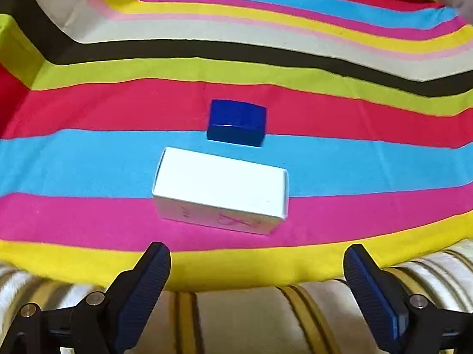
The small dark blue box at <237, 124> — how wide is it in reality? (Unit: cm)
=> I'd put it at 4.8 cm.
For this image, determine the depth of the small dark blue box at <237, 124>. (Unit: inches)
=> I'd say 8.3 in.
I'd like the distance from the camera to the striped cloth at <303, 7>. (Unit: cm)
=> Looks like 43.0 cm.
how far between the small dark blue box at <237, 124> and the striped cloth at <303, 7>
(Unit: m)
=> Somewhere around 0.373 m.
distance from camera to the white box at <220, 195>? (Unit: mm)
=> Roughly 157 mm.
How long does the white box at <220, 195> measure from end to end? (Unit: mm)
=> Approximately 84 mm.
